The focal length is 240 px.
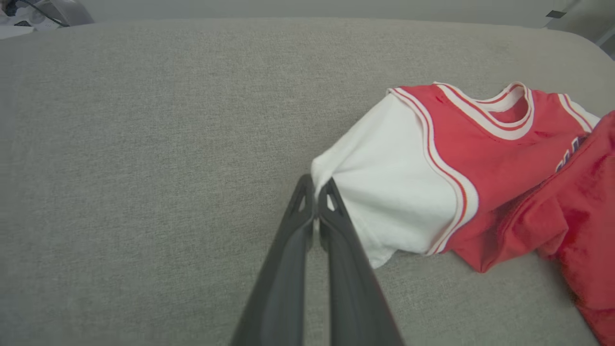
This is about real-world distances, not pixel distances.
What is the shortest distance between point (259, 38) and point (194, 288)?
254mm

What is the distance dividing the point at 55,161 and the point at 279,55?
220mm

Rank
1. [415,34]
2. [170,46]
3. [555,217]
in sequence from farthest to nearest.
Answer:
[415,34] > [170,46] > [555,217]

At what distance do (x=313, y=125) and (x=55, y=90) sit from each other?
23.9 centimetres

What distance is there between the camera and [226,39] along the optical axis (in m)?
0.256

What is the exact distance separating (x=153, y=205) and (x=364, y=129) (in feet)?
0.535

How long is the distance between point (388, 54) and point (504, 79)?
6.48 inches

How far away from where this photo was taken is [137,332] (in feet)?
0.478

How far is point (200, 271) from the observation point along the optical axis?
0.163 meters

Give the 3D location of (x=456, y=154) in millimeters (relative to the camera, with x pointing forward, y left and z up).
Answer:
(182, -118, 8)

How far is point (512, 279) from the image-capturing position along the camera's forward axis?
0.199 metres

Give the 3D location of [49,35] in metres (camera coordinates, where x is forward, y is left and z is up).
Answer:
(0.240, 0.283, 0.143)

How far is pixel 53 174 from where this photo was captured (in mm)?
174

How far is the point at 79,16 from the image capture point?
1.390 ft

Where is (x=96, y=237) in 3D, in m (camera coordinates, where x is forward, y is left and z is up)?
(0.162, 0.149, -0.052)

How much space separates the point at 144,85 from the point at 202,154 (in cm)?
9.4

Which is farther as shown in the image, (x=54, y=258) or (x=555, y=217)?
(x=555, y=217)

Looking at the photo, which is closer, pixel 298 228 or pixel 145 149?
pixel 298 228

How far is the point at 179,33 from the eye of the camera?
0.831 ft

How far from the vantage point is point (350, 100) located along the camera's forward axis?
24.0 centimetres

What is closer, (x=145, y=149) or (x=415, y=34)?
(x=145, y=149)

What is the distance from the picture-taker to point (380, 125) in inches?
6.15

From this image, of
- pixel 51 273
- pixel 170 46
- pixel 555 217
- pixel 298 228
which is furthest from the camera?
pixel 170 46
